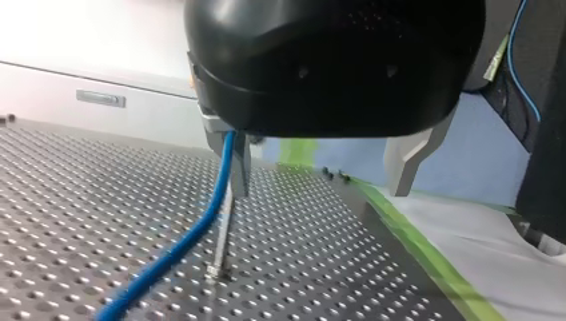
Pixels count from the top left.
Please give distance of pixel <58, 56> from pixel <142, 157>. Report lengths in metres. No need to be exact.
about 0.85 metres
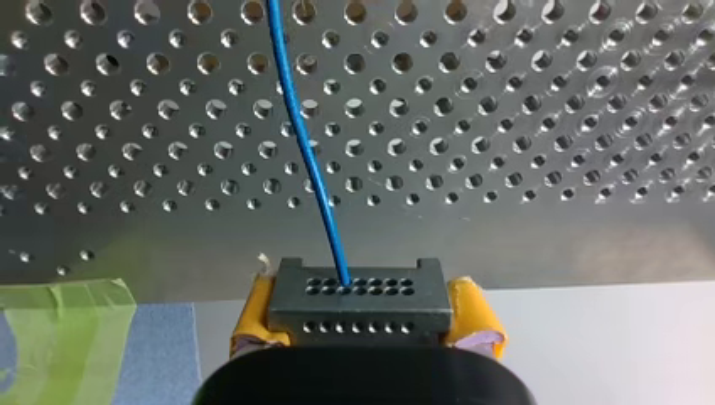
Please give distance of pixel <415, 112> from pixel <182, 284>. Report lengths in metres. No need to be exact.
about 0.16 metres
